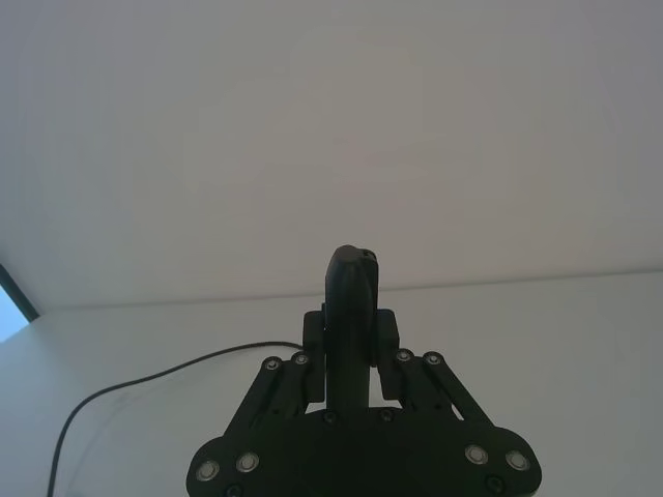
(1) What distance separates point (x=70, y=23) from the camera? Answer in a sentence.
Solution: That's 0.480 m.
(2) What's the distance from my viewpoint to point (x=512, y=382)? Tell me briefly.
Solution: Depth: 0.347 m.
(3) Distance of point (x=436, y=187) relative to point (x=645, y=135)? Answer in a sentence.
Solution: My estimate is 0.207 m.
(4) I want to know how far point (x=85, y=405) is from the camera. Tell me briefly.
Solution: About 0.482 m from the camera.
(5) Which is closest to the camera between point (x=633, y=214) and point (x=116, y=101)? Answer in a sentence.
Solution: Pretty sure it's point (x=633, y=214).
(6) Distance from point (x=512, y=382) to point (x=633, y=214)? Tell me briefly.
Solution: Best guess: 0.247 m.
